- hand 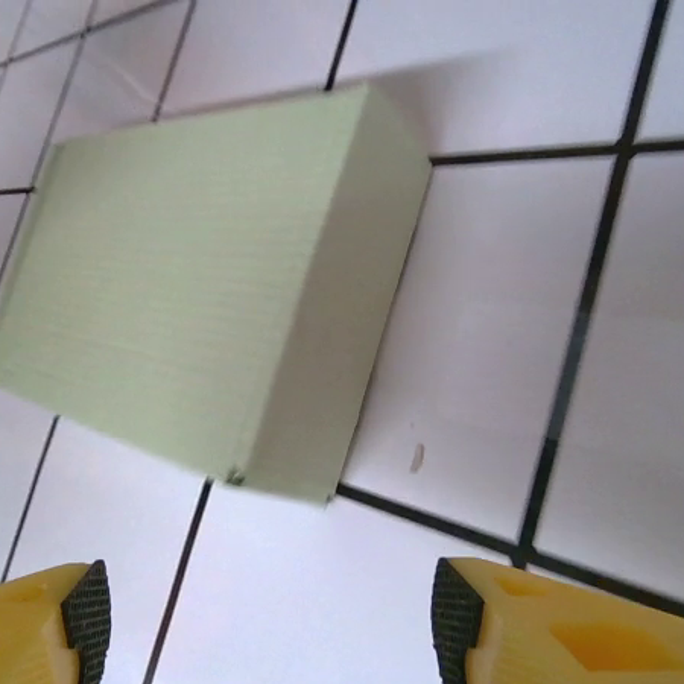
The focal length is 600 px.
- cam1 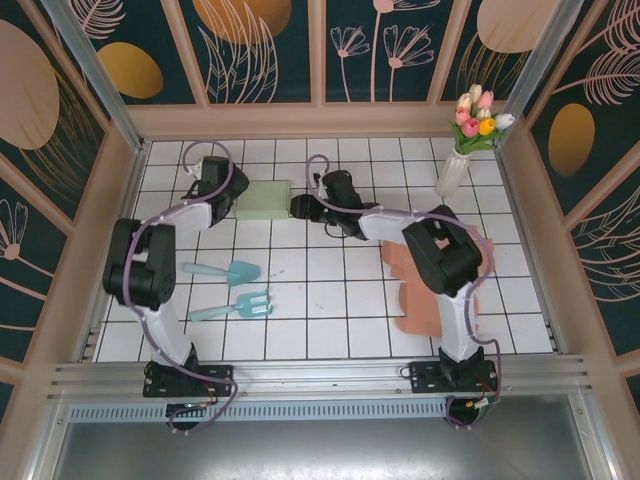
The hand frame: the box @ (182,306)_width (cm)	10.2
